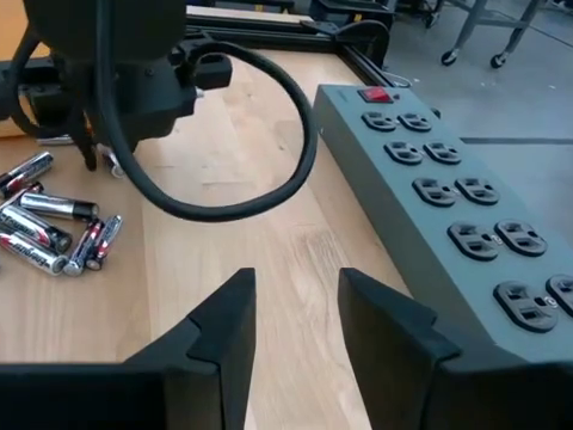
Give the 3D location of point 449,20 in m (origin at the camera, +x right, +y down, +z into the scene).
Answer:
(1.658, -1.983, 4.056)

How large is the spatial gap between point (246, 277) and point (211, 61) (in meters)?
0.23

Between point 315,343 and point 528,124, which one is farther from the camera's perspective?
point 528,124

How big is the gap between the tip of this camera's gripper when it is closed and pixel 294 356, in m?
0.13

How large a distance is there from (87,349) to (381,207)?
0.22 meters

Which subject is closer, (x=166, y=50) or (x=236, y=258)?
(x=166, y=50)

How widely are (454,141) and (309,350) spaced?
23.9 centimetres

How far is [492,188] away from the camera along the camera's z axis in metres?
0.31

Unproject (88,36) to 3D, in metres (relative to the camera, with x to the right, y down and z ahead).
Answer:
(-0.075, -0.067, 0.141)

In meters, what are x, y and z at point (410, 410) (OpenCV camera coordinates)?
(0.021, 0.033, 0.067)

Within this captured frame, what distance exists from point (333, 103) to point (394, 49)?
10.893 feet

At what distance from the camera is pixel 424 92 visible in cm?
275.6

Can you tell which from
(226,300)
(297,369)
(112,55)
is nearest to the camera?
(226,300)

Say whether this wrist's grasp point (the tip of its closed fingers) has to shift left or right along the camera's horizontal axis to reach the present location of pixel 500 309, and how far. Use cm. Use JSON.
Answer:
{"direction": "right", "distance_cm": 11.6}

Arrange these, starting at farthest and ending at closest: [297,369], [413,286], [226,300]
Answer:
[413,286], [297,369], [226,300]

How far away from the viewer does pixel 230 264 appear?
259 millimetres

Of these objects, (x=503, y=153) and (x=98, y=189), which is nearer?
(x=98, y=189)

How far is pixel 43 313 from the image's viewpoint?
0.21 m

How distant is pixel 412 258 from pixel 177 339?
9.02 inches

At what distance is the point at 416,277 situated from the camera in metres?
0.26

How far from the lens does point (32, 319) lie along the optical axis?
201mm

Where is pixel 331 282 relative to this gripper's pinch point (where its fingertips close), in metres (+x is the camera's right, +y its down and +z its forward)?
(0.026, 0.027, 0.156)

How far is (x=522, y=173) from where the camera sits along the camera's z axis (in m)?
2.17

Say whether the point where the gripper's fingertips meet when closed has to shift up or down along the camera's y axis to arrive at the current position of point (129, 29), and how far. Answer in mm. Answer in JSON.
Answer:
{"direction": "up", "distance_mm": 91}

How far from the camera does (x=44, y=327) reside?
200 millimetres

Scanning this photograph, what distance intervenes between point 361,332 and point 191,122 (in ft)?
1.10

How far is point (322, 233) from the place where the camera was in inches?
11.76
